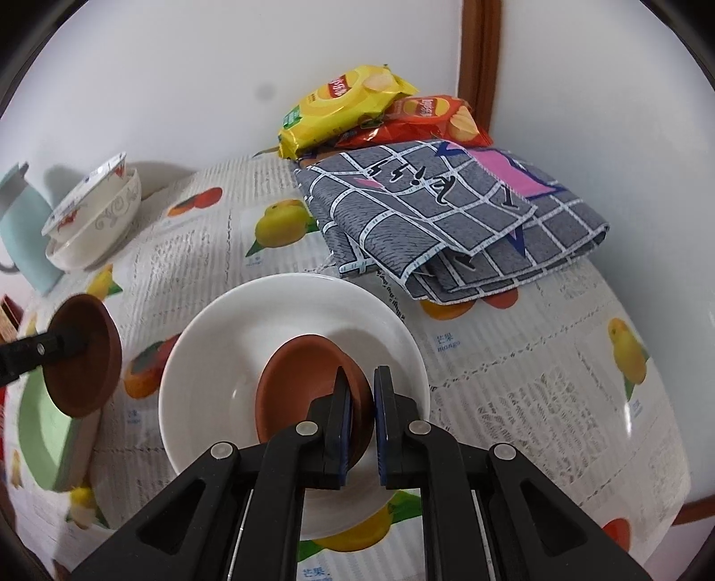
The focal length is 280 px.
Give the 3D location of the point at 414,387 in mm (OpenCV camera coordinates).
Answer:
(21, 33, 106)

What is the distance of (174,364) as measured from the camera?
0.11 meters

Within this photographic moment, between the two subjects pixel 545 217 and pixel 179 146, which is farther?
pixel 179 146

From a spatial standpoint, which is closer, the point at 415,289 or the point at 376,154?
the point at 415,289

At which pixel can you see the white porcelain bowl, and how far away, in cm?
(233,339), 13.5 cm

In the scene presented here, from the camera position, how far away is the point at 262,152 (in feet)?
1.23

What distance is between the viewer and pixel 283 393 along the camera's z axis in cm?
12.2

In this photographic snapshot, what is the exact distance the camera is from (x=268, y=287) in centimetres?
13.6

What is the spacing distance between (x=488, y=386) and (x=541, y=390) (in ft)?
0.13

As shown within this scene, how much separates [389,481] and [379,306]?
0.08m

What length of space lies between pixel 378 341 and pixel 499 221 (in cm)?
15.4

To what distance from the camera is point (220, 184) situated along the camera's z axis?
0.32m

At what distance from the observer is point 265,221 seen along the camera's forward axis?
25.0 centimetres

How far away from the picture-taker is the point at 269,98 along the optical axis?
1.081 ft

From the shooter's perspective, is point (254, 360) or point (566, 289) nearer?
point (254, 360)

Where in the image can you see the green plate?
(40, 429)

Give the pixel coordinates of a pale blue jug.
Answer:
[22,233]

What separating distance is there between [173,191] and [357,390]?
1.430ft

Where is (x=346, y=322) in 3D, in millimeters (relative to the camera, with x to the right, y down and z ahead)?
(-8, 8, 136)

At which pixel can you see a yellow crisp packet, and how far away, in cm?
(344,103), 26.2 cm

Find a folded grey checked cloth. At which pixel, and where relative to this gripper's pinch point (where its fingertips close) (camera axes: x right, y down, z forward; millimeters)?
(452, 214), offset (70, -108, 74)

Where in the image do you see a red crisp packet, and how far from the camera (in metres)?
(420,119), 0.284 metres

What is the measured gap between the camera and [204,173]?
354 mm
